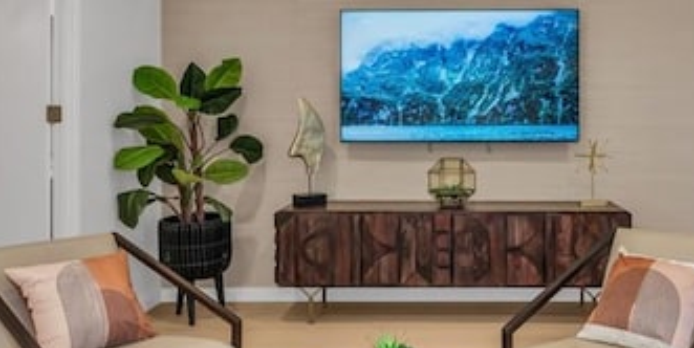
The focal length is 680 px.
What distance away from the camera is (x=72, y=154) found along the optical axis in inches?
159

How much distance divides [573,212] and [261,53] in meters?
2.42

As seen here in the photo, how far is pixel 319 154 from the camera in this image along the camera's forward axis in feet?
15.0

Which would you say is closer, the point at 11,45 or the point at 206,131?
the point at 11,45

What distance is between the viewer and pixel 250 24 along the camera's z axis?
16.1ft

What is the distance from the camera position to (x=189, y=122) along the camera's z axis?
454cm

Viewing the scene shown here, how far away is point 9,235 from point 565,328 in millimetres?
3196

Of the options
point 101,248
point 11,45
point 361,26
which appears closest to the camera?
point 101,248

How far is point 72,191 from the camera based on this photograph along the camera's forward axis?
13.2 feet

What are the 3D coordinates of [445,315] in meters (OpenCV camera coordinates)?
(0.66, 0.93, 4.45)

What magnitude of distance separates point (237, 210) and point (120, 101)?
107 centimetres

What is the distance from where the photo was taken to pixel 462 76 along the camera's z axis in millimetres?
4577

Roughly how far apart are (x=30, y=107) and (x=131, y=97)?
2.34 feet

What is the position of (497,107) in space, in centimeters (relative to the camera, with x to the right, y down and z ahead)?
(104, -45, 455)

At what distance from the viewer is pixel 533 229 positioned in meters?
4.10

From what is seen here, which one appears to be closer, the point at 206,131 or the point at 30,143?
the point at 30,143

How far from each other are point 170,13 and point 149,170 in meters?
1.24

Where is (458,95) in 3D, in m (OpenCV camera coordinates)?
(0.77, -0.54, 4.59)

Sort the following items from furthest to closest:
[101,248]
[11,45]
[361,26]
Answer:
1. [361,26]
2. [11,45]
3. [101,248]

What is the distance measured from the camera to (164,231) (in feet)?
14.3

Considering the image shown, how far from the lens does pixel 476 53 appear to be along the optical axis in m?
4.55

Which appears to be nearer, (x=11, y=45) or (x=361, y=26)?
(x=11, y=45)

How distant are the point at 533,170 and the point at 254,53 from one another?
2.12m
